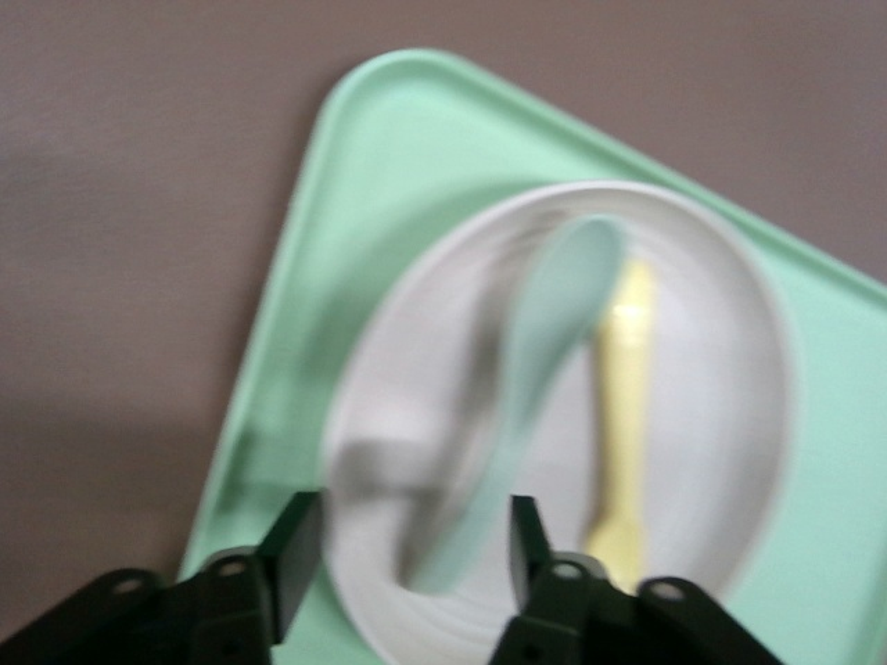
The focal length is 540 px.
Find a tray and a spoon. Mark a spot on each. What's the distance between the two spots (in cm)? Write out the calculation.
Tray: pixel (423, 139), depth ~ 17.2 cm
Spoon: pixel (561, 290), depth ~ 17.8 cm
Offset in the image plane ~ 6.6 cm
Depth offset = 17.8 - 17.2 = 0.6 cm
Distance = sqrt(offset in the image plane**2 + depth offset**2) = sqrt(6.6**2 + 0.6**2) = 6.6 cm
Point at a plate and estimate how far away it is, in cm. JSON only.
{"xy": [722, 405], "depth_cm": 23.4}
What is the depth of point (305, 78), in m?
0.163
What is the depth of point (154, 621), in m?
0.106
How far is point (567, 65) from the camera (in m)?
0.193
